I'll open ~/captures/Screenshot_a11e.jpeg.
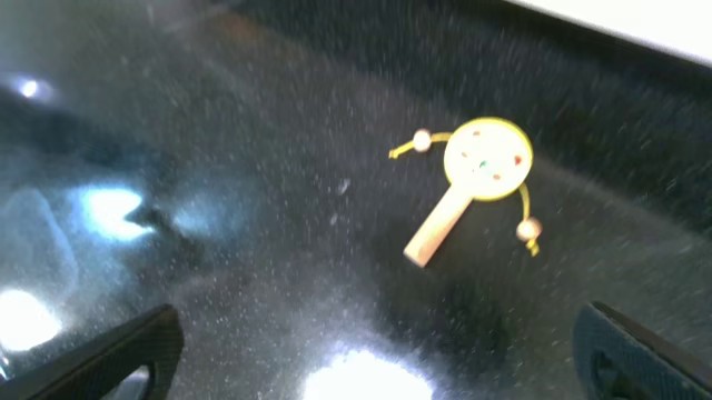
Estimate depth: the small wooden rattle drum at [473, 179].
219 mm
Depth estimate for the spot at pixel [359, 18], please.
284 mm
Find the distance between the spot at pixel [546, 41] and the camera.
240 mm
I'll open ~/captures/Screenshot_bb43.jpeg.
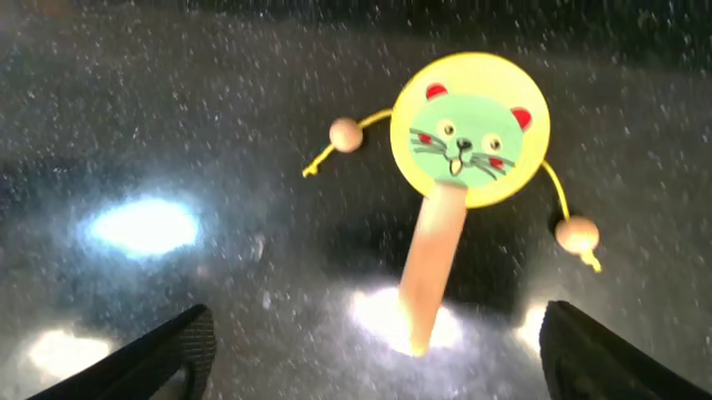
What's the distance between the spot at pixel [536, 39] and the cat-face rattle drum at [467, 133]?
40 mm
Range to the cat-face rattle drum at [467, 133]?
113 mm
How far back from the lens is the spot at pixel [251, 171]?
147 mm
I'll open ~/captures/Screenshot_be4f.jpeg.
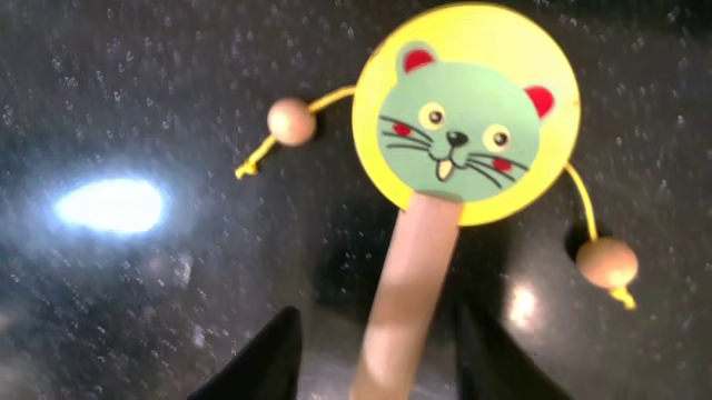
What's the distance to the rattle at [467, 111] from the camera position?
77 mm
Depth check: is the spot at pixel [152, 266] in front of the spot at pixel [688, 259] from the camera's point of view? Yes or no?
No
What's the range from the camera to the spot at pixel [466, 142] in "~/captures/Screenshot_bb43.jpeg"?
114 mm
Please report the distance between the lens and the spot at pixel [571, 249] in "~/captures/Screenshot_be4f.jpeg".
92 mm
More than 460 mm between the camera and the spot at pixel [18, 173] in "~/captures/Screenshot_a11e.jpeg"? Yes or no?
No
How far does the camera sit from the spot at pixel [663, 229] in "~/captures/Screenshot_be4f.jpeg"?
88 mm
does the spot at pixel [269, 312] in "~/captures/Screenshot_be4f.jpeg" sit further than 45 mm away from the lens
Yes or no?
Yes
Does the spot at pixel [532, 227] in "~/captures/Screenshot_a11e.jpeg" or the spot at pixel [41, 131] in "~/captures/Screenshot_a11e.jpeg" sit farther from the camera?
The spot at pixel [41, 131] in "~/captures/Screenshot_a11e.jpeg"
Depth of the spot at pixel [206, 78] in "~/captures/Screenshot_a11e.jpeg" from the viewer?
312 mm
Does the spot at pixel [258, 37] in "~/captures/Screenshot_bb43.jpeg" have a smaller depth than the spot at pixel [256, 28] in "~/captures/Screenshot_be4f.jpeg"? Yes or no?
No
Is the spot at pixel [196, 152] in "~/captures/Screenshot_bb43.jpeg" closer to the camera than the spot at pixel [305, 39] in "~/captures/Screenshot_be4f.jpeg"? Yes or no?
No
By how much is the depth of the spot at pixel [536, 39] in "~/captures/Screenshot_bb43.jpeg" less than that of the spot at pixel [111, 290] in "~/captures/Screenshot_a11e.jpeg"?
158 mm
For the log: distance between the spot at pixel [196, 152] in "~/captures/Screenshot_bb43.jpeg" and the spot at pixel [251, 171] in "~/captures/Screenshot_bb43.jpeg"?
27 mm
